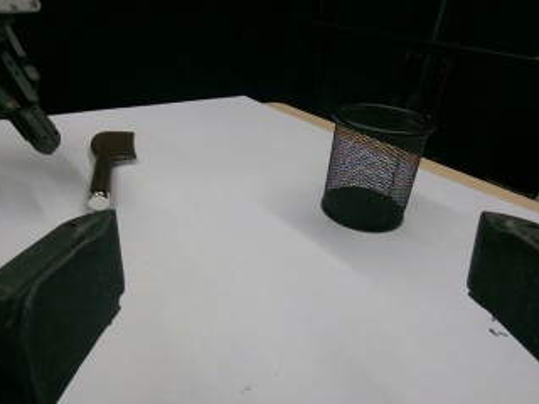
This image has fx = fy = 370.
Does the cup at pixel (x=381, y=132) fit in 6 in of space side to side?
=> yep
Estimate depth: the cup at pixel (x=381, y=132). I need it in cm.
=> It's roughly 29.8 cm from the lens.
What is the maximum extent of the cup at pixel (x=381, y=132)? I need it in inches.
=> Maybe 4.8 in.
